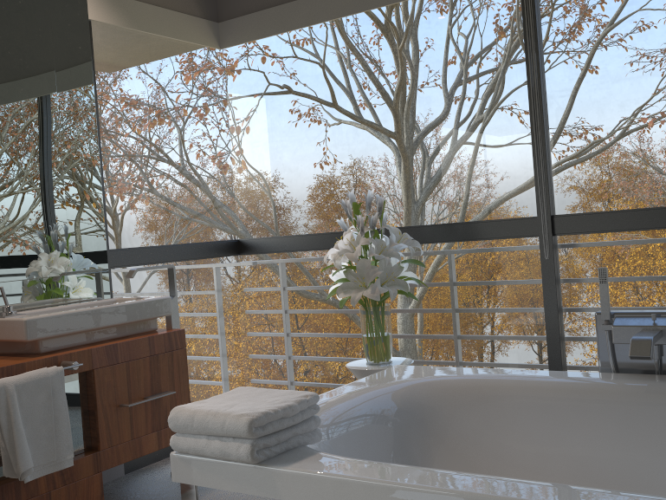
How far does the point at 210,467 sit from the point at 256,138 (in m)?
5.22

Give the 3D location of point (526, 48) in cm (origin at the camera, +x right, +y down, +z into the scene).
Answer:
(87, -90, 345)

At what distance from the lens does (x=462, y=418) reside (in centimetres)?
282

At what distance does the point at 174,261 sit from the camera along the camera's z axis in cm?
403

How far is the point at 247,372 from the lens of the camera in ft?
130

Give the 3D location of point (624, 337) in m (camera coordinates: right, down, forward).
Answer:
(1.03, 0.31, 2.73)

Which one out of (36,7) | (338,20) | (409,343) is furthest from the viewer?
(409,343)

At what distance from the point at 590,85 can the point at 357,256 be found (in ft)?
9.06

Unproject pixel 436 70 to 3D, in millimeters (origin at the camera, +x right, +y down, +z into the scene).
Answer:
(790, -1364, 5838)

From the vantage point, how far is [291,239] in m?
4.25

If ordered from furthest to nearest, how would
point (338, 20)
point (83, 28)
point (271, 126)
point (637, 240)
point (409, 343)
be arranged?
point (409, 343), point (338, 20), point (271, 126), point (637, 240), point (83, 28)

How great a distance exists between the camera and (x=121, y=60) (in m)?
9.41

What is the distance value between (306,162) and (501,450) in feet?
13.9

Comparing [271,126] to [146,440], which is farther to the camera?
[271,126]

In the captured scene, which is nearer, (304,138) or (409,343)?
(304,138)

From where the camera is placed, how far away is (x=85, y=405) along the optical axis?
2.98 m

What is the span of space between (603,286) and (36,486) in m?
2.15

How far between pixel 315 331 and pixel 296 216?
3583 cm

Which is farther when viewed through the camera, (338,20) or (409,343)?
(409,343)

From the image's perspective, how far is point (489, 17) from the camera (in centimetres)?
563

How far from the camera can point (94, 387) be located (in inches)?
117

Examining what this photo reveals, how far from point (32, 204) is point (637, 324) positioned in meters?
2.47

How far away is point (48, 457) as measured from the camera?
8.77ft
